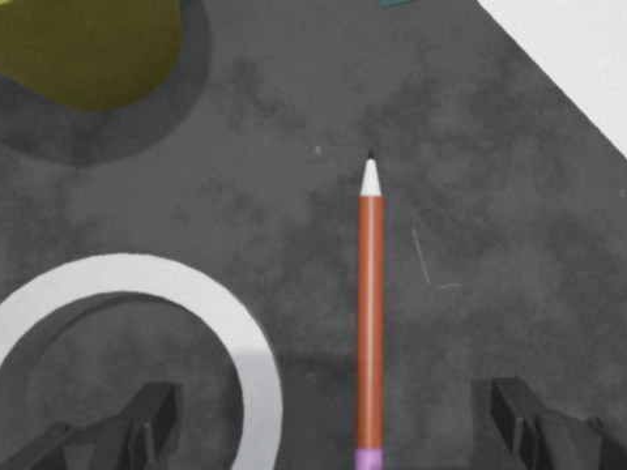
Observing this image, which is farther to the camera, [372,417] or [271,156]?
[271,156]

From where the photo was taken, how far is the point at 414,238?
0.642ft

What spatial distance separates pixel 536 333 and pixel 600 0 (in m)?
0.144

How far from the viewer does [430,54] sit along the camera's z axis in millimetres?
207

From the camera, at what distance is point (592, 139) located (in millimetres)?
205

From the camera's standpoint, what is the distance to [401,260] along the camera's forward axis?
0.637 feet

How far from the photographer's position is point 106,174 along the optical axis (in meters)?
0.194

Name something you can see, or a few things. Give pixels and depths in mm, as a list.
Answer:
- pen (369, 324): 181 mm

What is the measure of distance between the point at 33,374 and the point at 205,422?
61 mm

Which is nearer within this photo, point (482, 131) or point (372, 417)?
point (372, 417)

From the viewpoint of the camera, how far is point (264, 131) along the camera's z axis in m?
0.200

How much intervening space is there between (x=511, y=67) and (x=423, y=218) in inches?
2.90

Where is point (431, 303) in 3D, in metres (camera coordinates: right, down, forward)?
(0.044, 0.026, 0.192)

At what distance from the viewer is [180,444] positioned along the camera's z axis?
181mm

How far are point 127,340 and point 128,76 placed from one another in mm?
90

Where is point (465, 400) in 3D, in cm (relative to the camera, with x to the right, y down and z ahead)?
(5.6, 6.0, 18.7)

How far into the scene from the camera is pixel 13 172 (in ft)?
0.633
